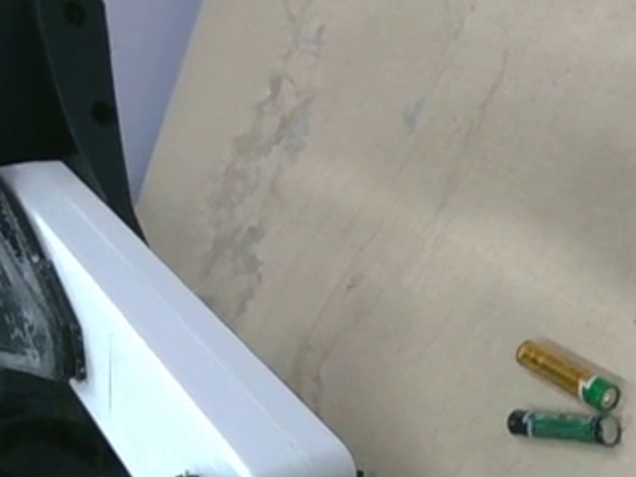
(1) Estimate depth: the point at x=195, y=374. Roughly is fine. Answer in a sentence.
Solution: The camera sees the point at x=195, y=374 at a depth of 15cm.
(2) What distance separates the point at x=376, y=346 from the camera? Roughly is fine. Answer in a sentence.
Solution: Along the camera's viewing axis, the point at x=376, y=346 is 41cm out.
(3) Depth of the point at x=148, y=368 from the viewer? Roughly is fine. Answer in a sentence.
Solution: The distance from the camera to the point at x=148, y=368 is 16cm.
